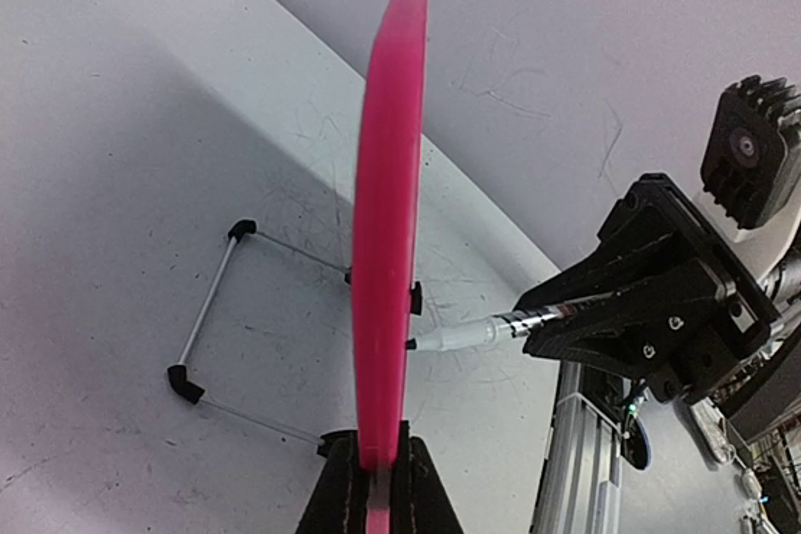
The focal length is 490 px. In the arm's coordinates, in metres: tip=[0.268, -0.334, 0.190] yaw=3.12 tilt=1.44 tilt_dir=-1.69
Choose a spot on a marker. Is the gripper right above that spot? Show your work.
Marker: at (513, 325)
Where the gripper would land: below the image
Error right in the image ≈ 0.059 m
Error up in the image ≈ 0.067 m
Image right, in the arm's axes = (cos(yaw), sin(yaw)) = (cos(3.12), sin(3.12)) = (-1.000, 0.022)
Image up, in the arm's axes = (-sin(yaw), cos(yaw)) = (-0.022, -1.000)
Move = error right * image right + error up * image up = 0.059 * (-1.000, 0.022) + 0.067 * (-0.022, -1.000) = (-0.060, -0.066) m
Target = tip + move = (0.268, -0.334) + (-0.060, -0.066) = (0.208, -0.400) m
Length of the move = sqrt((-0.060)^2 + (-0.066)^2) = 0.089 m
Lined up (within 0.02 m)? 0.089 >= 0.02, so no
